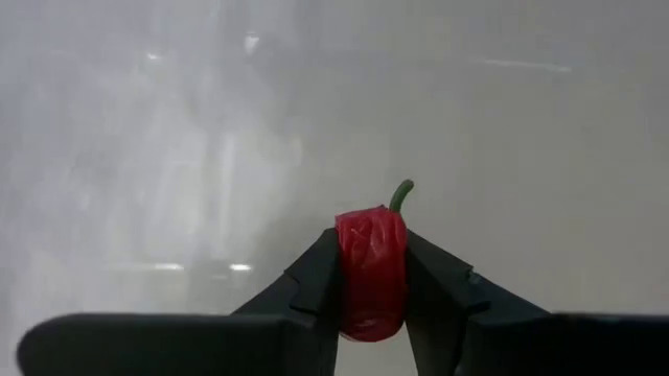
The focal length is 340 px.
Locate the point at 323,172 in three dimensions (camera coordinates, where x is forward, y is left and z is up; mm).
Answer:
(163, 7, 9)

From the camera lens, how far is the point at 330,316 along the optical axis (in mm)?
73

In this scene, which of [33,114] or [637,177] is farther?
[637,177]

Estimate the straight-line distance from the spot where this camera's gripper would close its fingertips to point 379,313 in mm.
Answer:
24

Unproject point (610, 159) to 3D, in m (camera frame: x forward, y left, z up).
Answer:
(0.186, -0.152, 0.018)

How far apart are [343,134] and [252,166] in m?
0.047

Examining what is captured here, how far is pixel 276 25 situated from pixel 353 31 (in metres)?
0.040

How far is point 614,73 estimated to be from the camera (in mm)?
196

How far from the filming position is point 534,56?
0.623ft

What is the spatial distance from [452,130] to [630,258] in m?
0.118

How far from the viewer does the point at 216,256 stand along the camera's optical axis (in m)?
0.151

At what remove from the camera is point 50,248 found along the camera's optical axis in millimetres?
142

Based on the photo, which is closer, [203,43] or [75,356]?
[75,356]

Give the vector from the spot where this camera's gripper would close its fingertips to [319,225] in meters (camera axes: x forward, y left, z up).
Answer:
(0.050, 0.018, 0.003)

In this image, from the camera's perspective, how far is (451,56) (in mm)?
183

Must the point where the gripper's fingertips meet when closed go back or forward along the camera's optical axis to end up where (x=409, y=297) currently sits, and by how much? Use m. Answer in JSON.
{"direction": "back", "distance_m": 0.018}

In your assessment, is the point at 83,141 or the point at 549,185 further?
the point at 549,185

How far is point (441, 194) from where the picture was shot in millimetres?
170

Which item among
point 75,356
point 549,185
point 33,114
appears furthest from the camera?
point 549,185

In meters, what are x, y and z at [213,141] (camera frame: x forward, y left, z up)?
(0.158, 0.058, 0.023)

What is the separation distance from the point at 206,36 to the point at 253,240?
10.3cm

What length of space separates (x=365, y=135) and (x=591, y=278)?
0.139 m

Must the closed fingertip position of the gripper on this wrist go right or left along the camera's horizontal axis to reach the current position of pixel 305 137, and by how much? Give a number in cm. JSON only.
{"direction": "left", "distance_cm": 2.5}

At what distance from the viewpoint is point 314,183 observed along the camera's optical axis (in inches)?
6.37

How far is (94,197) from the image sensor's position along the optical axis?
0.147m

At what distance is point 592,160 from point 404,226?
0.153 m

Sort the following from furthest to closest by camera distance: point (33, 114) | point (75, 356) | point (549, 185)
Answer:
1. point (549, 185)
2. point (33, 114)
3. point (75, 356)
